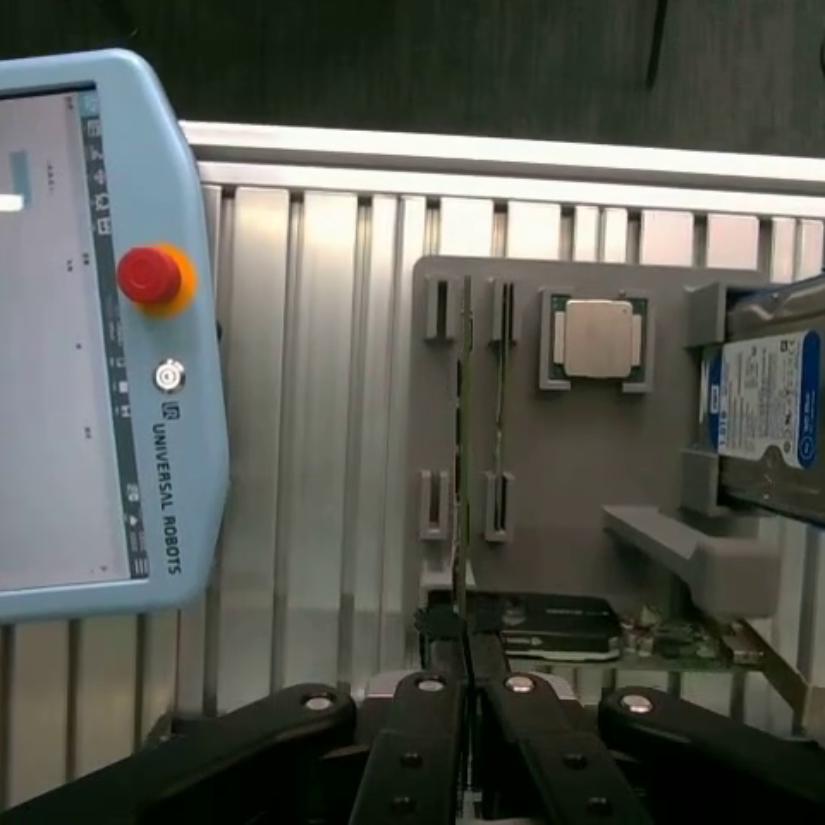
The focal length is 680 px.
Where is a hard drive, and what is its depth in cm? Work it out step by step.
Pixel: (813, 399)
Endpoints: (808, 519), (821, 275)
Span in the image = √((821 − 808)² + (519 − 275)²) = 244 px
True span ≈ 10.3 cm
Distance = focal length × true span / span in the image = 680 × 10.3 / 244 = 28.7 cm
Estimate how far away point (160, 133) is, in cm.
34.8
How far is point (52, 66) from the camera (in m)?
0.347
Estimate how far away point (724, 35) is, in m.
1.267
